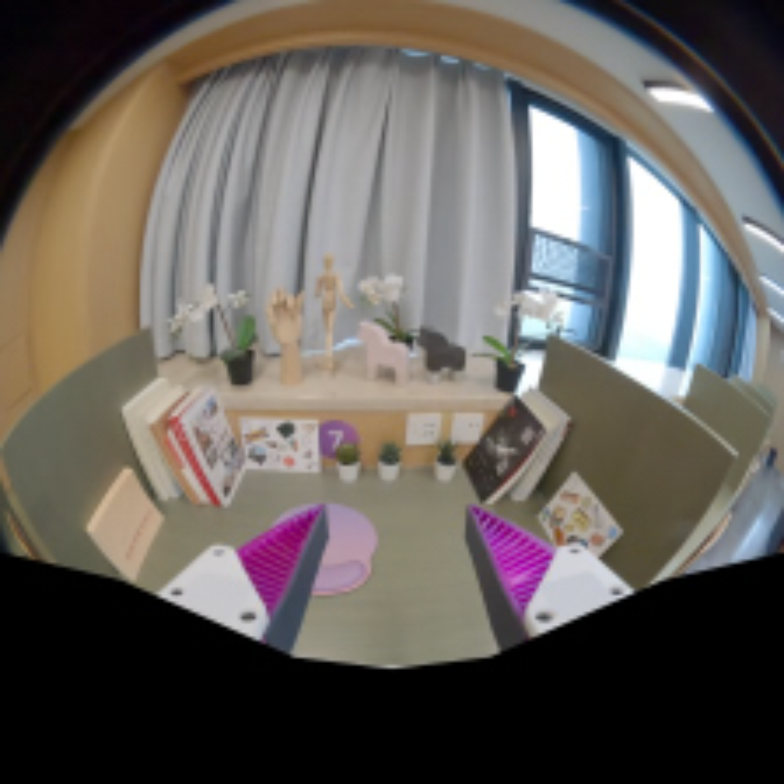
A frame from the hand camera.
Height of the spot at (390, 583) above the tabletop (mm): 0
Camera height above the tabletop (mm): 527
